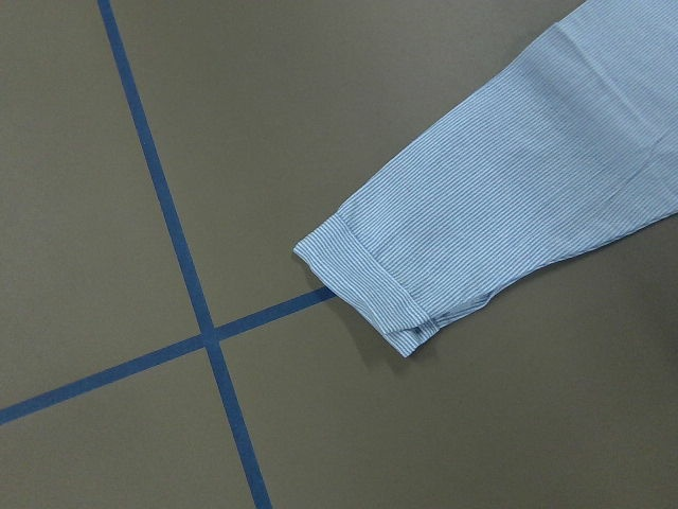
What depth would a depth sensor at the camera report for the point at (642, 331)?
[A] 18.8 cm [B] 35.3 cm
[B] 35.3 cm
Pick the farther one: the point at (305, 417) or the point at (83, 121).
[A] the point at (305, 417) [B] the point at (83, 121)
[B] the point at (83, 121)
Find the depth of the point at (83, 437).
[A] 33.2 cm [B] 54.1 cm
[A] 33.2 cm
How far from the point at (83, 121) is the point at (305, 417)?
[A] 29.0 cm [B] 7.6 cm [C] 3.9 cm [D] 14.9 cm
[A] 29.0 cm
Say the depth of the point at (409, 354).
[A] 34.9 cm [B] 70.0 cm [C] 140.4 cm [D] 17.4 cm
[A] 34.9 cm
